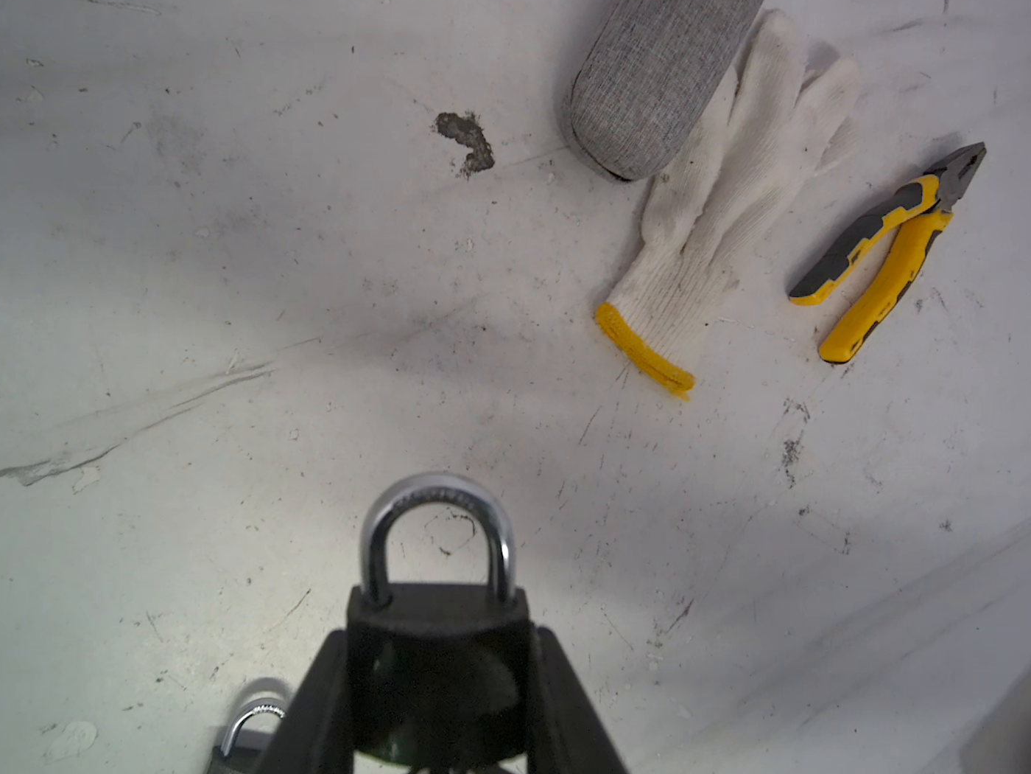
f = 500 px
- Given the silver shackle at <417, 490> and the white glove, return the one farther from the camera. Tell me briefly.
- the white glove
- Would the padlock at <442, 640> make it through a 6 centimeters-wide passage?
- yes
- what depth is the padlock at <442, 640> at
Tell me briefly.
- Approximately 8.1 centimeters.
